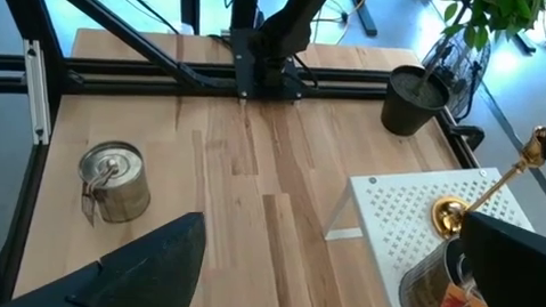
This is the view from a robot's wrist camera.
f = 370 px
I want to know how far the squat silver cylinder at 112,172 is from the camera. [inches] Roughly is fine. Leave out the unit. 18
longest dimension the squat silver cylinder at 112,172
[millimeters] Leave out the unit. 113
